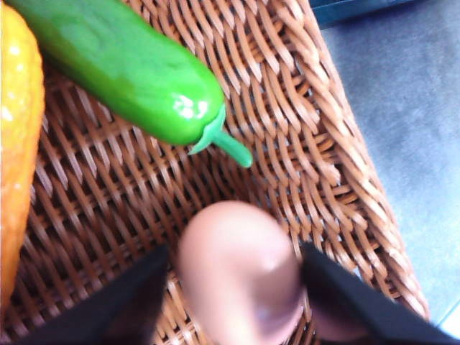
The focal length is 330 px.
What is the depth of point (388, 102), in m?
0.22
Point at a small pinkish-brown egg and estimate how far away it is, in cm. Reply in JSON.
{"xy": [238, 266], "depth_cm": 9.8}
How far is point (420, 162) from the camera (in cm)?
23.1
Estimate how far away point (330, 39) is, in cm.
19.5
